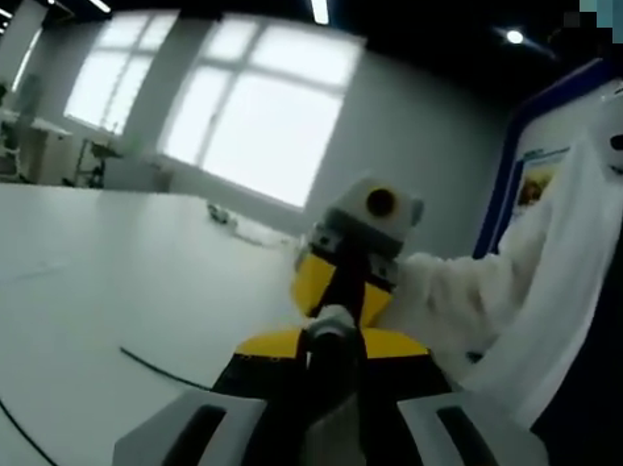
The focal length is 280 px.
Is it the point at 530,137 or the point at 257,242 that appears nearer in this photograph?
the point at 257,242

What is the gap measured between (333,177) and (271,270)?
4.524 feet

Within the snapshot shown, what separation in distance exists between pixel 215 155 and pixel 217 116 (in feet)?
1.23

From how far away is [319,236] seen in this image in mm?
230

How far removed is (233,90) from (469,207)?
7.905 feet

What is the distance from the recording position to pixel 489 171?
2105 millimetres

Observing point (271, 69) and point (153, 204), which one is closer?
point (153, 204)

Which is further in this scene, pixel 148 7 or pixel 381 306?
pixel 148 7

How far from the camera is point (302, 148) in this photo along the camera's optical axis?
229.2 centimetres

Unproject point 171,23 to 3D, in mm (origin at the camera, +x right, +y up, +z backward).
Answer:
(-1684, 2344, -2234)

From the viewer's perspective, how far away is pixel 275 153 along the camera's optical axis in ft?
7.62

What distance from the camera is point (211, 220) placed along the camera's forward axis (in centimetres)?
149.3

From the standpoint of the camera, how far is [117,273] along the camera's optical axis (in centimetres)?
56.6

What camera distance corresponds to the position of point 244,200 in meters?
2.40

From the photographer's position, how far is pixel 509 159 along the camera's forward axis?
6.376 feet

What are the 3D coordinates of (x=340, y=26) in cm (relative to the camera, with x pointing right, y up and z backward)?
(24.8, 192.4, -208.8)

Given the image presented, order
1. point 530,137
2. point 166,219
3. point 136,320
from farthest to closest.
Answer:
point 530,137 → point 166,219 → point 136,320

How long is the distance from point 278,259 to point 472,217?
1.82m

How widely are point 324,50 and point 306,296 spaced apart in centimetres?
261.4

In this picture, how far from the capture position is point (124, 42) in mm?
2320

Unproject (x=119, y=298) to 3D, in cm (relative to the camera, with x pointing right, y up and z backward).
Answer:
(-41.2, -15.0, -48.4)

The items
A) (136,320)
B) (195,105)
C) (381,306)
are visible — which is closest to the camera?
(381,306)

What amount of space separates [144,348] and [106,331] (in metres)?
0.08
